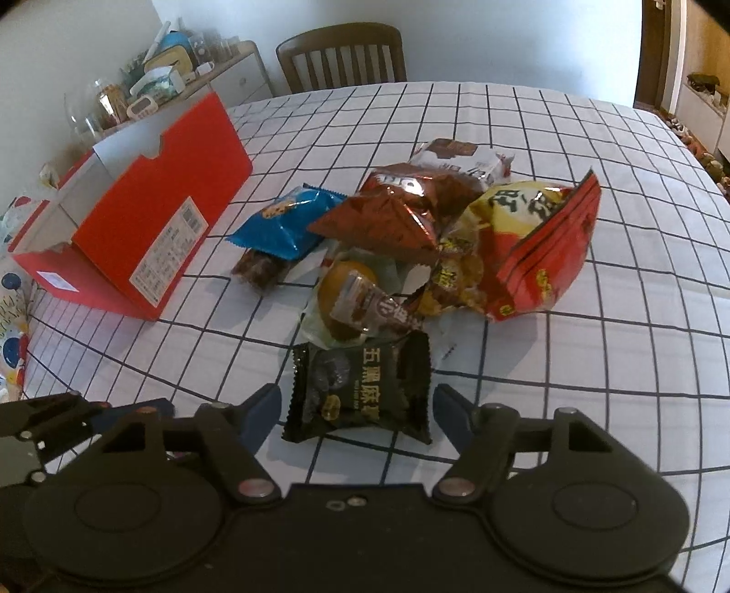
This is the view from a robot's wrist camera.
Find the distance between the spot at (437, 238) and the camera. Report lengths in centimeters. about 17.7 centimeters
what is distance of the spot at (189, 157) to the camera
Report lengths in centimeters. about 25.1 centimeters
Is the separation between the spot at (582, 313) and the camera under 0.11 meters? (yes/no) no
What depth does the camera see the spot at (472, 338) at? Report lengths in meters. about 0.182 meters
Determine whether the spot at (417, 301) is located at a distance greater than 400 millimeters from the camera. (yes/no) no
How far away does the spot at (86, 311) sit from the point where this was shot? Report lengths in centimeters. about 28.4 centimeters
